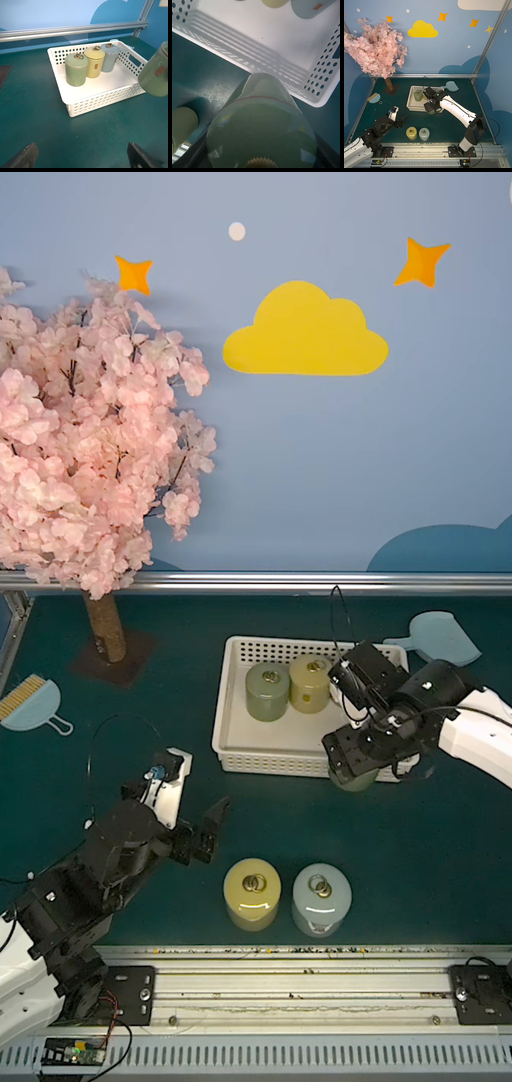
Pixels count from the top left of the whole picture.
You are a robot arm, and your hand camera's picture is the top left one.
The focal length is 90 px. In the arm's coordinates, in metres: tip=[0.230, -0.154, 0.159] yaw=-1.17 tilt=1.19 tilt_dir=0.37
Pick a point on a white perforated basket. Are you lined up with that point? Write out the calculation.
White perforated basket: at (95, 101)
Where the gripper would land if lowered straight down: (77, 163)
Offset right in the picture ≈ 0.045 m
Offset up in the picture ≈ 0.126 m
Picture right, in the arm's axes = (cos(yaw), sin(yaw)) = (cos(-1.17), sin(-1.17)) = (0.390, -0.921)
Picture up, in the arm's axes = (-sin(yaw), cos(yaw)) = (0.921, 0.390)
Move = offset right × picture right + offset up × picture up = 0.045 × (0.390, -0.921) + 0.126 × (0.921, 0.390) = (0.134, 0.008) m
Goal = tip + move = (0.230, -0.154) + (0.134, 0.008) = (0.364, -0.146) m
Length of the move = √(0.134² + 0.008²) = 0.134 m
Lined up (within 0.02 m)? 0.134 ≥ 0.02, so no
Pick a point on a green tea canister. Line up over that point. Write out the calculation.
Green tea canister: at (161, 69)
Where the gripper would land if lowered straight down: (77, 163)
Offset right in the picture ≈ 0.148 m
Offset up in the picture ≈ 0.121 m
Picture right, in the arm's axes = (cos(yaw), sin(yaw)) = (cos(-1.17), sin(-1.17)) = (0.390, -0.921)
Picture up, in the arm's axes = (-sin(yaw), cos(yaw)) = (0.921, 0.390)
Move = offset right × picture right + offset up × picture up = 0.148 × (0.390, -0.921) + 0.121 × (0.921, 0.390) = (0.169, -0.089) m
Goal = tip + move = (0.230, -0.154) + (0.169, -0.089) = (0.399, -0.243) m
Length of the move = √(0.169² + (-0.089)²) = 0.191 m
Already lined up (within 0.02 m)? 0.191 ≥ 0.02, so no
